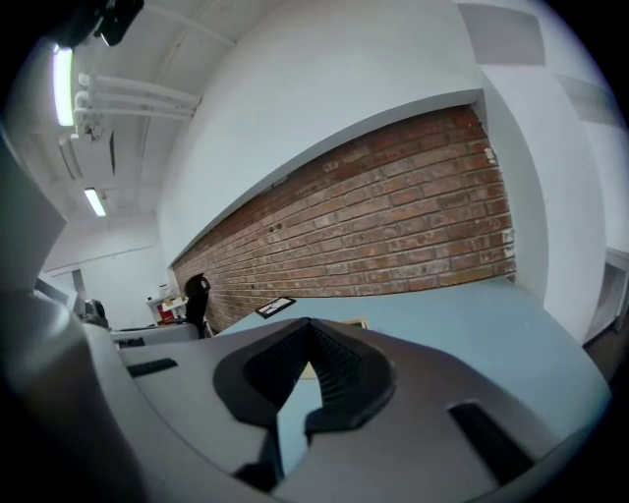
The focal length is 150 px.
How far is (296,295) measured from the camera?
2.872ft

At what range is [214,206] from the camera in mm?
940

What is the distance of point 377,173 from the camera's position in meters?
0.529

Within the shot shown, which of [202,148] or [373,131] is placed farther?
[202,148]

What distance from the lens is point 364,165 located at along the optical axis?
548mm

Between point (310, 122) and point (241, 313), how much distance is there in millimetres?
1593

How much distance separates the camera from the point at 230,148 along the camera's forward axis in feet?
2.435

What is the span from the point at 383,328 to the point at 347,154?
67.8cm

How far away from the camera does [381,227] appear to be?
1.858 feet

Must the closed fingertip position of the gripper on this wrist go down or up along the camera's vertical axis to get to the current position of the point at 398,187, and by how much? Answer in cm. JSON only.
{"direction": "up", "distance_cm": 28.8}

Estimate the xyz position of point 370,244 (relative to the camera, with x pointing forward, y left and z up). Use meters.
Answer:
(0.602, -0.242, 0.017)

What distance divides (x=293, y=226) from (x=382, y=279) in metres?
0.515

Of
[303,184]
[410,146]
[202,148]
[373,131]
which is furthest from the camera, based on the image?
[202,148]

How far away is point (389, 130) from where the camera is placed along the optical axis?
461mm

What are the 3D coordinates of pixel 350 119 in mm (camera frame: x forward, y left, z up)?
(411, -130, 447)

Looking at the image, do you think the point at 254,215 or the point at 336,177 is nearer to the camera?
the point at 336,177

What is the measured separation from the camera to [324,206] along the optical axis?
26.54 inches

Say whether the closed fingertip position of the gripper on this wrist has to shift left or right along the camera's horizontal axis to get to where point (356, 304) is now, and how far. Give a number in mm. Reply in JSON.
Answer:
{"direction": "right", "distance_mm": 196}

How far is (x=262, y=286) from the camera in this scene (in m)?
1.033

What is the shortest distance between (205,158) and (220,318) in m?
1.899

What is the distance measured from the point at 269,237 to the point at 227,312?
1269mm

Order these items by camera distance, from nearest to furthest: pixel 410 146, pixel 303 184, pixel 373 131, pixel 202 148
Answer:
pixel 410 146 < pixel 373 131 < pixel 303 184 < pixel 202 148

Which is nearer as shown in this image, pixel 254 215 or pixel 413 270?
pixel 413 270

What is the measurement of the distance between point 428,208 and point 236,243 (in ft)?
4.040

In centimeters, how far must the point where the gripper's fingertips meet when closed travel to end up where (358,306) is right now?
55.8

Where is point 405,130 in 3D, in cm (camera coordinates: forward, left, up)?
(43.2, -36.1, 46.1)

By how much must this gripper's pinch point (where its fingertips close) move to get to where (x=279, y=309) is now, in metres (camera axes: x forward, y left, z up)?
(0.641, 0.170, -0.277)
